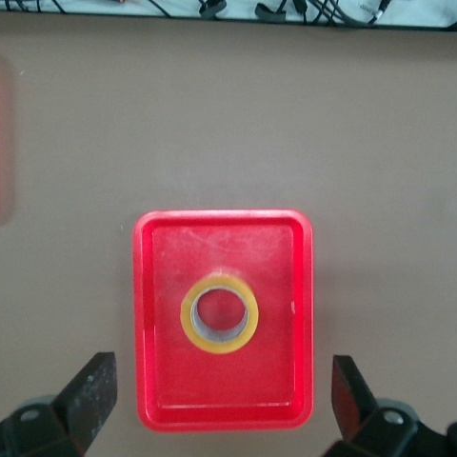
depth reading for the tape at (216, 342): 533 mm
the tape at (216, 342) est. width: 112 mm
